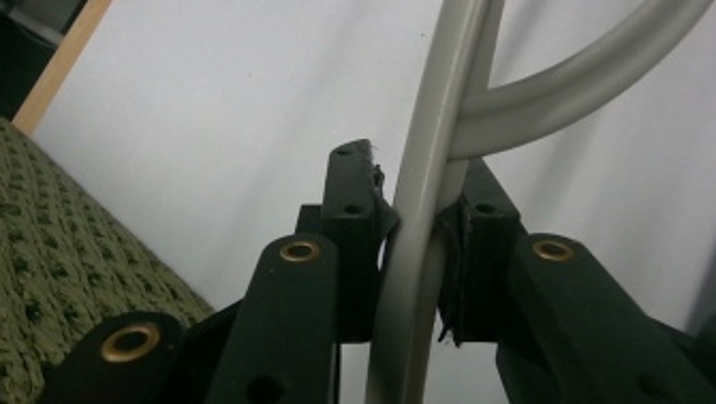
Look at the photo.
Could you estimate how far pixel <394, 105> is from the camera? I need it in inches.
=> roughly 7.8 inches
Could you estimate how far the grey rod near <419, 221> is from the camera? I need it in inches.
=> roughly 3.2 inches
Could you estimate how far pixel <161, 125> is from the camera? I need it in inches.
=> roughly 10.9 inches
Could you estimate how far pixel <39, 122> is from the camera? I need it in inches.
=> roughly 14.1 inches
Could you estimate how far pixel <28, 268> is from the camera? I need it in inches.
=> roughly 6.1 inches
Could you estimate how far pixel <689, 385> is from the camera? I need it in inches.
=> roughly 2.0 inches
